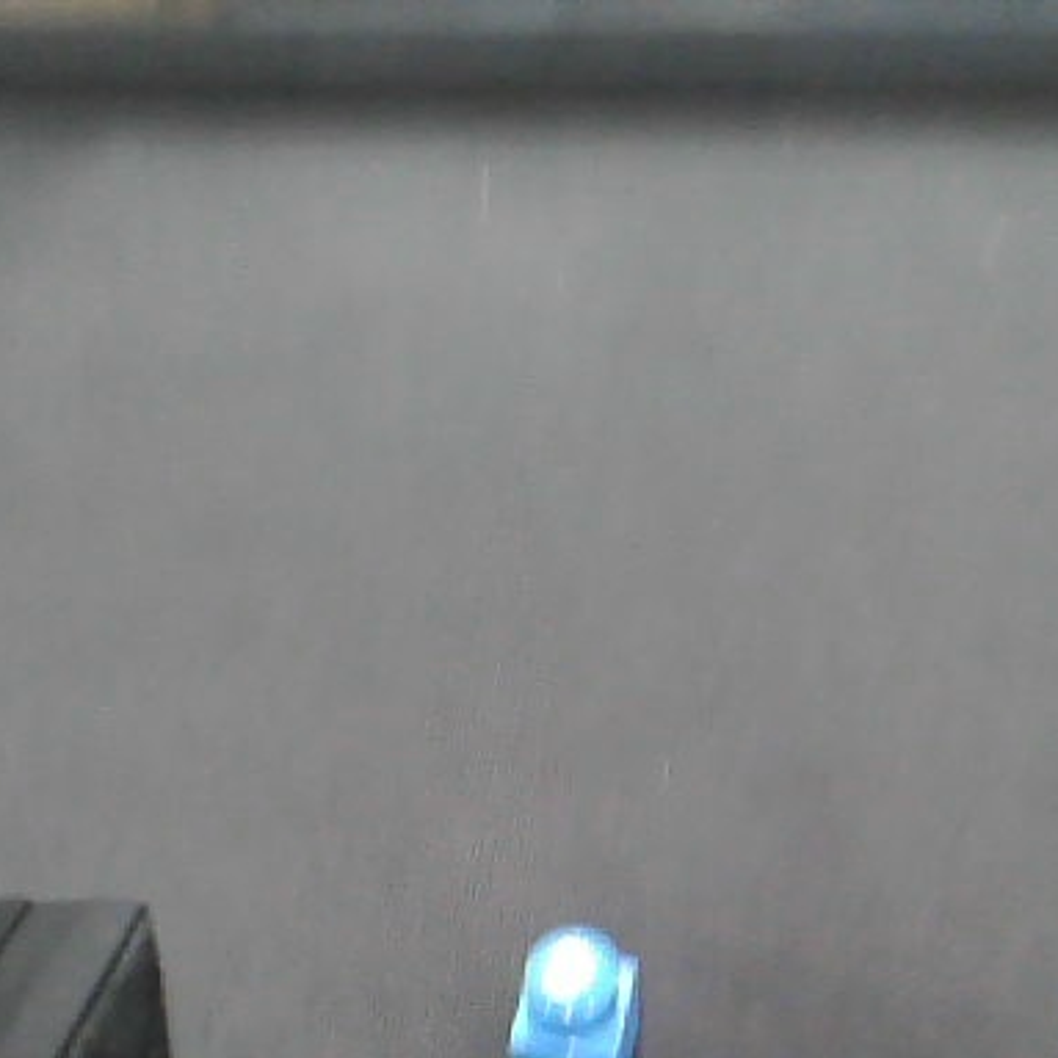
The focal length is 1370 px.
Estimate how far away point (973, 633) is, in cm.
58.3
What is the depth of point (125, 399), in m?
0.745
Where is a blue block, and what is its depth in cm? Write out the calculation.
Pixel: (575, 1034)
Endpoints: (516, 1014), (636, 1034)
Size in pixels = sqrt((636 - 516)^2 + (1034 - 1014)^2) = 122 px
Actual size ≈ 3.6 cm
Distance = focal length * actual size / size in pixels = 1370 * 3.6 / 122 = 40.4 cm
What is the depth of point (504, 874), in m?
0.492
